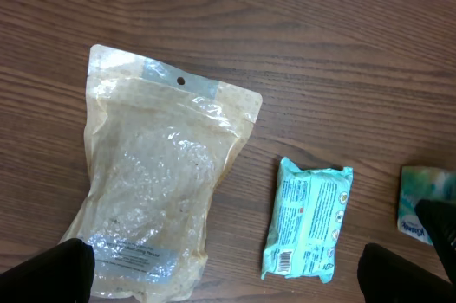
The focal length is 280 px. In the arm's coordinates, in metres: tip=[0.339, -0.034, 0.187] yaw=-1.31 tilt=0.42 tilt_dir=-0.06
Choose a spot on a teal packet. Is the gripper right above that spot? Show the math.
Teal packet: pixel (313, 190)
Spot straight below the gripper: (195, 183)
Error right in the image ≈ 0.115 m
Error up in the image ≈ -0.008 m
Image right, in the arm's axes = (cos(yaw), sin(yaw)) = (cos(-1.31), sin(-1.31)) = (0.258, -0.966)
Image up, in the arm's axes = (-sin(yaw), cos(yaw)) = (0.966, 0.258)
Move = error right × image right + error up × image up = 0.115 × (0.258, -0.966) + (-0.008) × (0.966, 0.258) = (0.022, -0.113) m
Goal = tip + move = (0.339, -0.034) + (0.022, -0.113) = (0.361, -0.147) m
Length of the move = √(0.022² + (-0.113)²) = 0.115 m
Lined up (within 0.02 m)? 0.115 ≥ 0.02, so no
